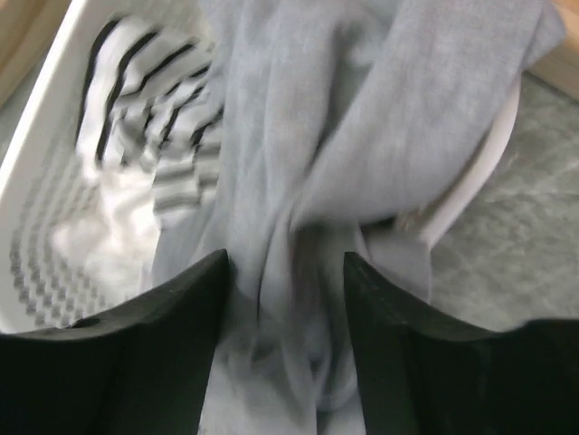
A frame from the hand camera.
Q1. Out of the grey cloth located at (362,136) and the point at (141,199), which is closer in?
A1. The grey cloth located at (362,136) is nearer.

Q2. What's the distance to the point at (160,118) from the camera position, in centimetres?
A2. Estimated at 22.1 centimetres.

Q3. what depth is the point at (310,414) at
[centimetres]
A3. The camera is 13.2 centimetres from the point at (310,414).

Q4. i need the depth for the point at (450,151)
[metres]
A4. Somewhere near 0.125 metres.

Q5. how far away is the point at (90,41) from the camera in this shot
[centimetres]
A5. 21.1 centimetres from the camera.

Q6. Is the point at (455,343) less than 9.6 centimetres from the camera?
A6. yep

